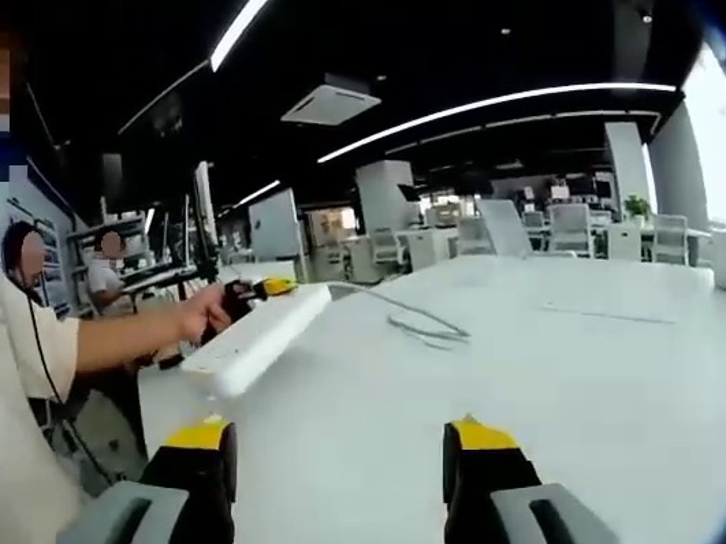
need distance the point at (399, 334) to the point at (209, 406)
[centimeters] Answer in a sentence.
It comes to 29.4 centimetres.
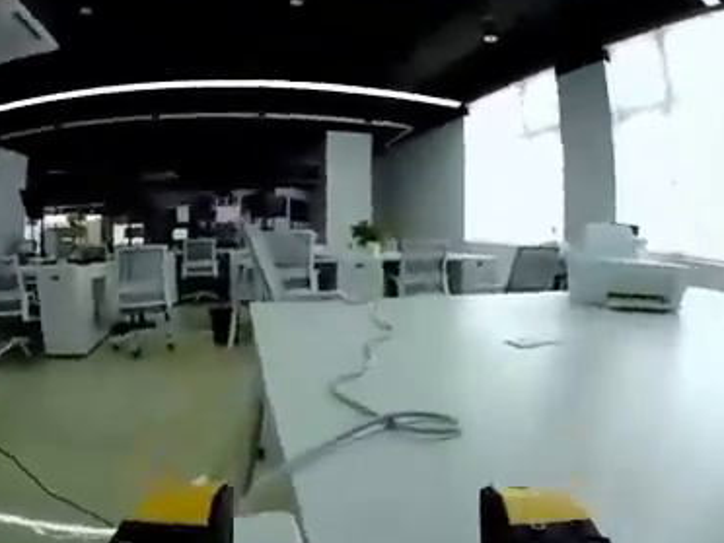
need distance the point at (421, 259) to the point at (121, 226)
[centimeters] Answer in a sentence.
It comes to 325.0 centimetres.
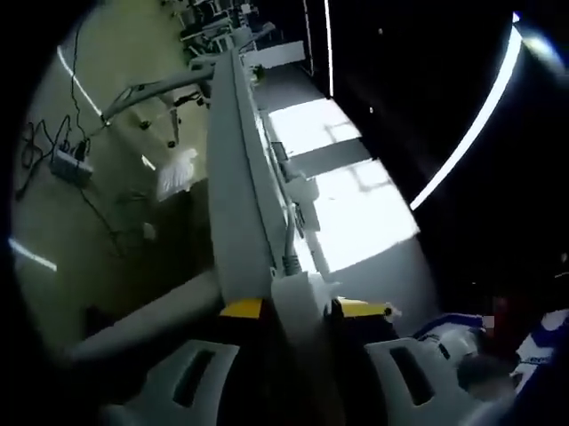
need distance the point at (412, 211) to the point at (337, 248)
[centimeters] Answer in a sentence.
It comes to 148.4 centimetres.
